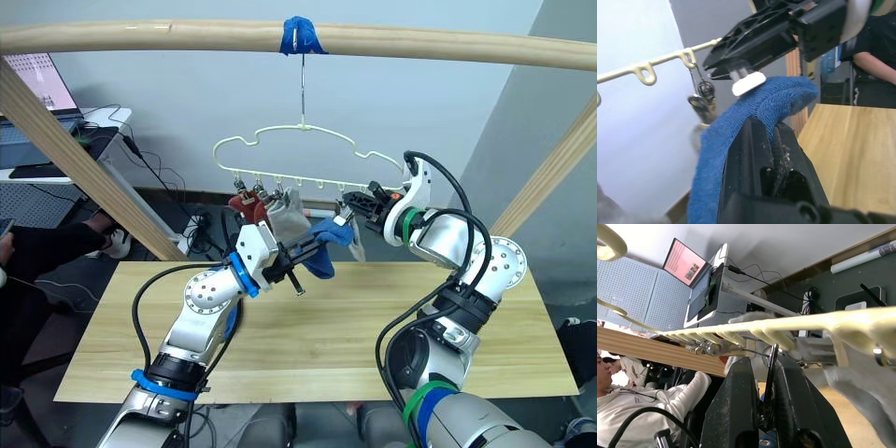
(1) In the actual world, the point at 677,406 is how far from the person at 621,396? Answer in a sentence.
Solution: A straight line from the point at 677,406 to the person at 621,396 would be 25 cm long.
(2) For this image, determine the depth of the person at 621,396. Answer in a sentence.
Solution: The person at 621,396 sits 96 cm from the camera.
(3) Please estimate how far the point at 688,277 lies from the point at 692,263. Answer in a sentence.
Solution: Measured point to point, the point at 688,277 and the point at 692,263 are 14 cm apart.
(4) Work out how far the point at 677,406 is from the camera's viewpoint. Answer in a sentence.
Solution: The camera sees the point at 677,406 at a depth of 102 cm.
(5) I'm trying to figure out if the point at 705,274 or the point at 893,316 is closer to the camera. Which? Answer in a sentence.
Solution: From the camera's viewpoint, the closer of the point at 705,274 and the point at 893,316 is the point at 893,316.
